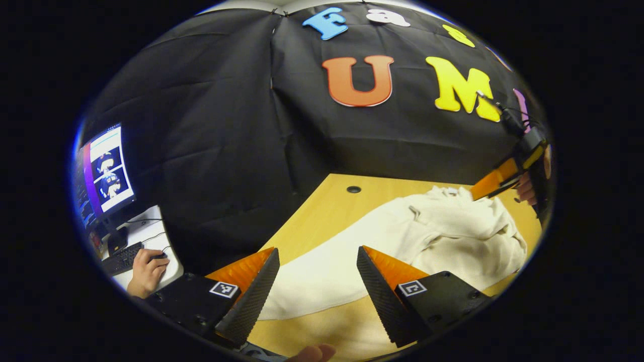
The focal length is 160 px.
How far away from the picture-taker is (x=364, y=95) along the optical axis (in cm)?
53.4

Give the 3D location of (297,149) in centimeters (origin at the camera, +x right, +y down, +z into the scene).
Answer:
(-11.4, -19.8, 76.2)

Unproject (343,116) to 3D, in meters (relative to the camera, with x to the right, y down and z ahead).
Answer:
(0.093, -0.320, 0.605)

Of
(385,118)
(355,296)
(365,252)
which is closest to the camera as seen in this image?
(365,252)

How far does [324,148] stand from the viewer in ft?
2.317

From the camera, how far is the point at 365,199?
50.3 cm

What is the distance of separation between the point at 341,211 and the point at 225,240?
66.4 cm

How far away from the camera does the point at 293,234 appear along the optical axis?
1.187 feet

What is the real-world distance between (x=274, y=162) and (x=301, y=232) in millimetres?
491

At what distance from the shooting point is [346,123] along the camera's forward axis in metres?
0.611

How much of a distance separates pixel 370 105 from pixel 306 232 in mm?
564

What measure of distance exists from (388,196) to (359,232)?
0.237 m

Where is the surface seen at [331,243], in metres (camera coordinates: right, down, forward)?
(0.023, 0.137, 0.312)

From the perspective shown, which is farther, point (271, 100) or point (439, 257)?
point (271, 100)

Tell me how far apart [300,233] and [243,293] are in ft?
0.996

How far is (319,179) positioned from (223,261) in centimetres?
78.2

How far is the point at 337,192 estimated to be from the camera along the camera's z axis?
56.3cm

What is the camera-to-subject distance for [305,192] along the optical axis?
33.91 inches

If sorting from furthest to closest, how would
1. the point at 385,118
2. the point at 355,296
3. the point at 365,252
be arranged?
the point at 385,118, the point at 355,296, the point at 365,252

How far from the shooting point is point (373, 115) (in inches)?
21.86

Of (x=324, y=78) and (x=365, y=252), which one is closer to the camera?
(x=365, y=252)

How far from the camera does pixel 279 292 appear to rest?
20.6 cm

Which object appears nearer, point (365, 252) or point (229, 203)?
point (365, 252)
